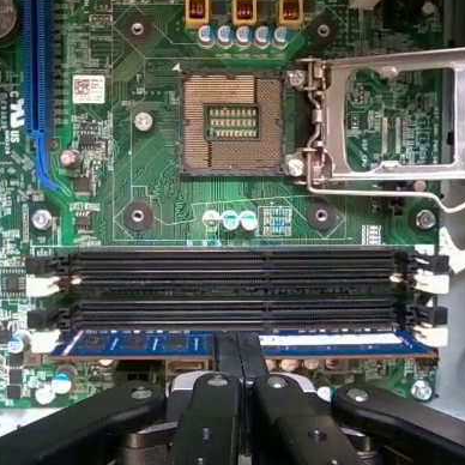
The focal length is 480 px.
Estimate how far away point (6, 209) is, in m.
0.193
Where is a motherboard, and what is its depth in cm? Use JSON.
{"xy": [84, 121], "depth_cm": 19.2}
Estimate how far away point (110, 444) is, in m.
0.099
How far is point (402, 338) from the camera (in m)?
0.180
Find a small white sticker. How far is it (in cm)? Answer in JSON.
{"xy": [89, 88], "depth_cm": 19.0}
